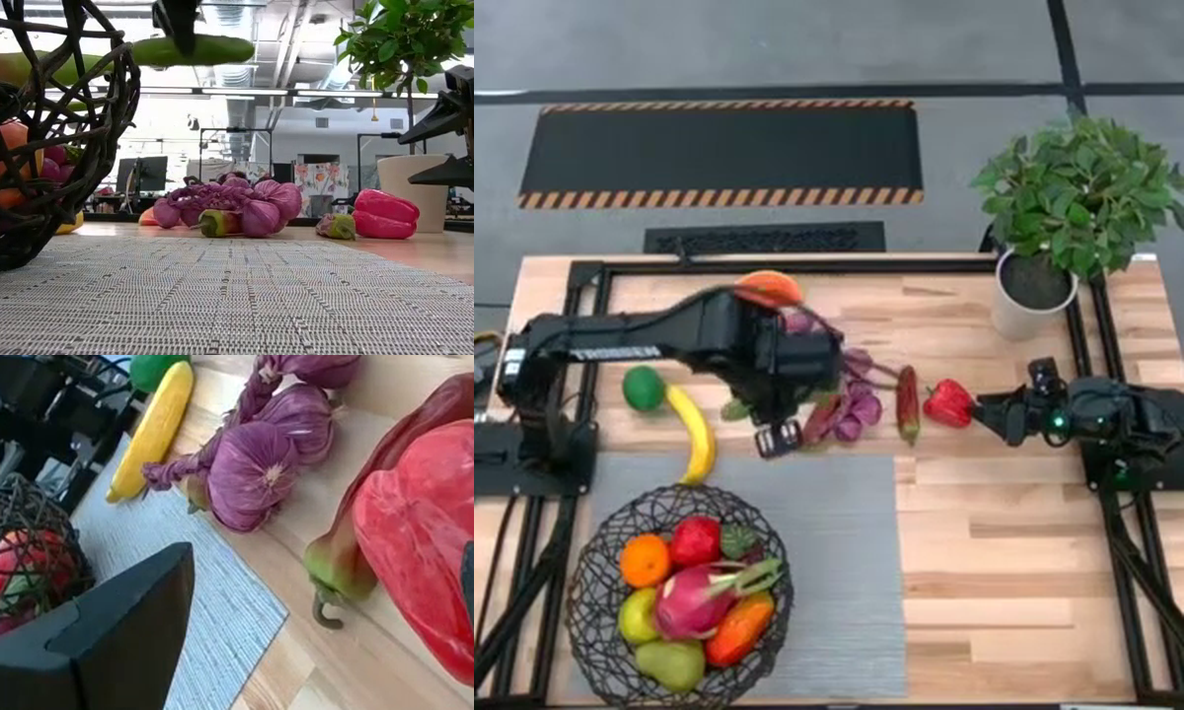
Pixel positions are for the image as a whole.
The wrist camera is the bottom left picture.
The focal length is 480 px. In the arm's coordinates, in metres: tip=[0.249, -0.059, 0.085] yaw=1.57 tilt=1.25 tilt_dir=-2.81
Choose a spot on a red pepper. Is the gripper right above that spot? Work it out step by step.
Red pepper: pixel (455, 531)
Where the gripper would land: (437, 625)
Offset right in the image ≈ 0.016 m
Offset up in the image ≈ 0.019 m
Image right, in the arm's axes = (cos(yaw), sin(yaw)) = (cos(1.57), sin(1.57)) = (0.001, 1.000)
Image up, in the arm's axes = (-sin(yaw), cos(yaw)) = (-1.000, 0.001)
Move = offset right * image right + offset up * image up = 0.016 * (0.001, 1.000) + 0.019 * (-1.000, 0.001) = (-0.019, 0.016) m
Target = tip + move = (0.249, -0.059) + (-0.019, 0.016) = (0.230, -0.043) m
Length of the move = sqrt((-0.019)^2 + 0.016^2) = 0.025 m
Lined up (within 0.02 m)? 0.025 >= 0.02, so no
